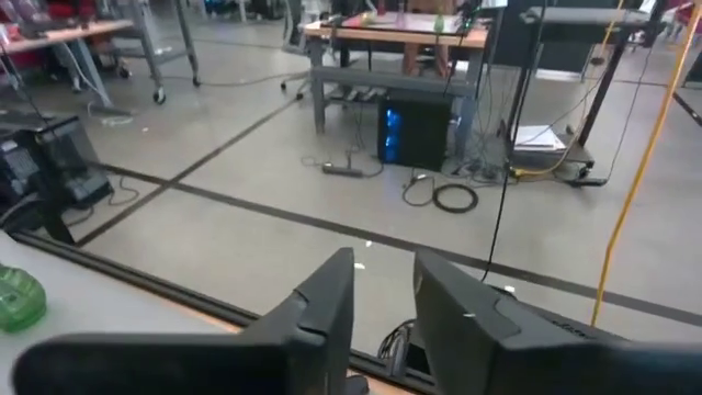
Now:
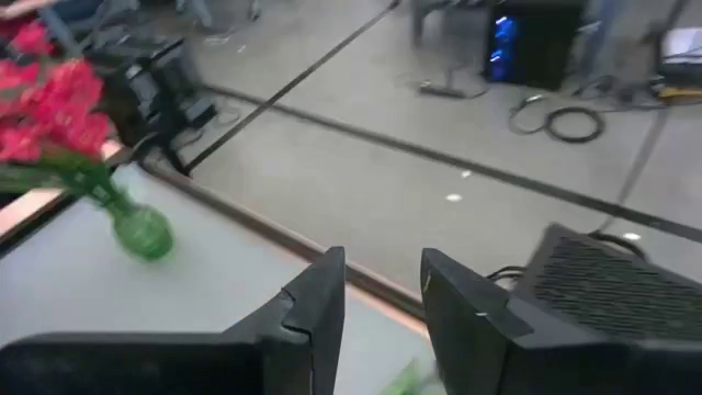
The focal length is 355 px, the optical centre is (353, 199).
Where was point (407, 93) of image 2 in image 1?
[311, 173]
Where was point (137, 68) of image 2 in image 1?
[12, 144]
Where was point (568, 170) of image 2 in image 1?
[454, 236]
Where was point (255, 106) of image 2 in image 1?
[155, 186]
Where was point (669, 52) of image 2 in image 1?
[515, 141]
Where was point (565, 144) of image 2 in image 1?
[450, 214]
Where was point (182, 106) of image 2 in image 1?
[69, 184]
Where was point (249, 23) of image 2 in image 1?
[154, 107]
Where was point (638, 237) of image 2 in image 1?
[514, 290]
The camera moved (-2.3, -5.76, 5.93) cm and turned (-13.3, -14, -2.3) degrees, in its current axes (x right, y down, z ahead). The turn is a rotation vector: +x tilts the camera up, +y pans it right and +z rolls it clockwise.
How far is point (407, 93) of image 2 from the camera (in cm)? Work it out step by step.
In image 1: (311, 173)
Lens distortion: small
With the camera's turn undone = (311, 173) rotated by (13.3, 14, 2.3) degrees = (401, 87)
Shift in x = 401 - 407 = -6 px, too small to triangulate
Depth ~ 223.4 cm
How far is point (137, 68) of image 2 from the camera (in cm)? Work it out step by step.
In image 1: (12, 144)
Lens distortion: small
With the camera's turn undone = (12, 144) rotated by (13.3, 14, 2.3) degrees = (138, 62)
Shift in y = 62 - 68 = -6 px, too small to triangulate
Depth ~ 195.9 cm
